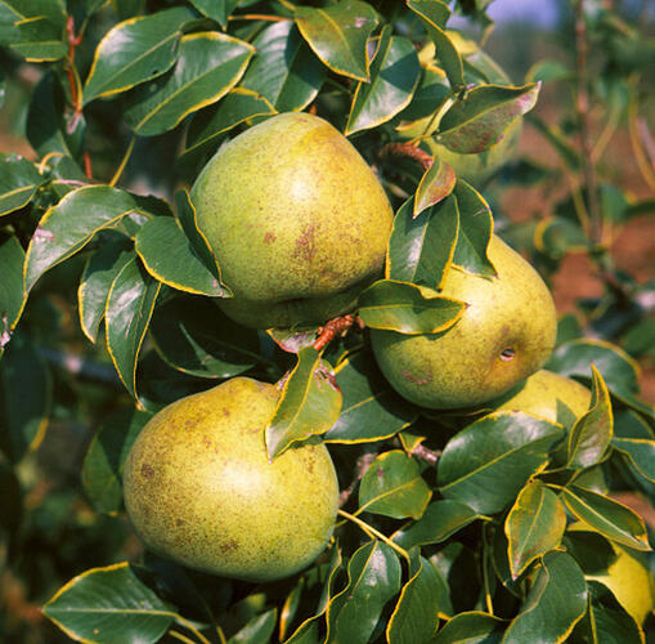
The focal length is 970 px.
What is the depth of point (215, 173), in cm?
37.2
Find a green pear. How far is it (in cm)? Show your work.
Location: (229, 486)
Edges: (139, 437), (327, 540)
Apparent size = √((327 − 139)² + (540 − 437)²) = 214 px
True size ≈ 8.0 cm
Distance from the camera = focal length × true size / apparent size = 970 × 8.0 / 214 = 36.3 cm
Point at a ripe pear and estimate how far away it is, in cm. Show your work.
Location: (291, 220)
Edges: (278, 115), (306, 321)
Apparent size = √((306 − 278)² + (321 − 115)²) = 208 px
True size ≈ 7.7 cm
Distance from the camera = focal length × true size / apparent size = 970 × 7.7 / 208 = 35.9 cm
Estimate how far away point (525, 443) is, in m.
0.389
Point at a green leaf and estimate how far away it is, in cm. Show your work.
Location: (129, 318)
Edges: (130, 394), (135, 258)
Apparent size = √((135 − 130)² + (394 − 258)²) = 136 px
True size ≈ 5.1 cm
Distance from the camera = focal length × true size / apparent size = 970 × 5.1 / 136 = 36.4 cm
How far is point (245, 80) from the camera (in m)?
0.411
